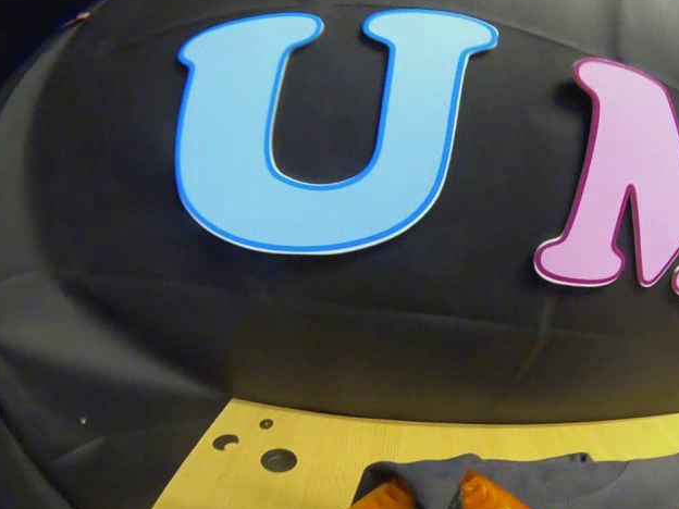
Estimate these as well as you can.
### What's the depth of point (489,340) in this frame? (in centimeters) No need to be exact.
37 centimeters

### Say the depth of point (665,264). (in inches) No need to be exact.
11 inches

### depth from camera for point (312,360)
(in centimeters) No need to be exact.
43 centimeters

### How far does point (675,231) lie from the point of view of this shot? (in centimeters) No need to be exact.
27 centimeters

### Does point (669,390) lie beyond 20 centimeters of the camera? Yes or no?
yes

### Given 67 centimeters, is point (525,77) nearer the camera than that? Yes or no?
yes

